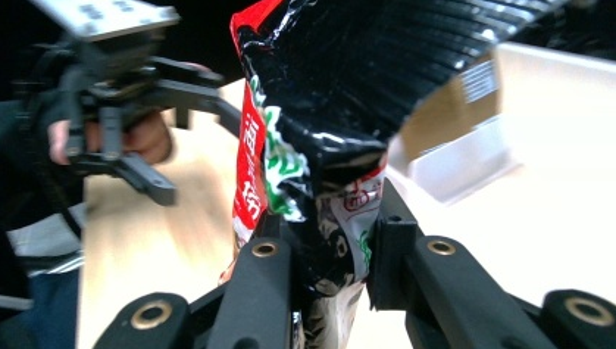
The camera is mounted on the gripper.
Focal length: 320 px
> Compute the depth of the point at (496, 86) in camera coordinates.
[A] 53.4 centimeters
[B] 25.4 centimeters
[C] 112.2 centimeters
B
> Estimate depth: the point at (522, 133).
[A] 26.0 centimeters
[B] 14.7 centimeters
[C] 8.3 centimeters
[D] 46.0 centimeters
A
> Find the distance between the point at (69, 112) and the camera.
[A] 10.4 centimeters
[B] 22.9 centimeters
B
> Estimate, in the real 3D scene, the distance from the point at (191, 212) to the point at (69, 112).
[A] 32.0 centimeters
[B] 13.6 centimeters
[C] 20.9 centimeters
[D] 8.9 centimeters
B
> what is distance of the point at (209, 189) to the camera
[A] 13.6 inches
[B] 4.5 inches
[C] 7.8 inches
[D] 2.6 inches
A
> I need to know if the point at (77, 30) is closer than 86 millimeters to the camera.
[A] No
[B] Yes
A
